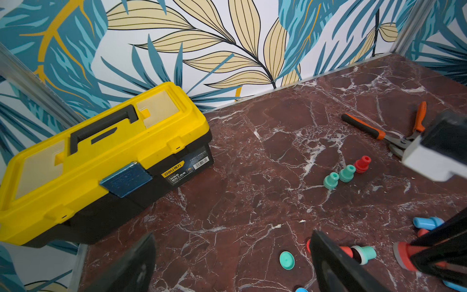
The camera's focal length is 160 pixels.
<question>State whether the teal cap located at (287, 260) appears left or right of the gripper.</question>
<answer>Right, judging by the image.</answer>
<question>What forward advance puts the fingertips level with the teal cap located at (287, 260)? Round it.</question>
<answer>5 in in the pointing direction.</answer>
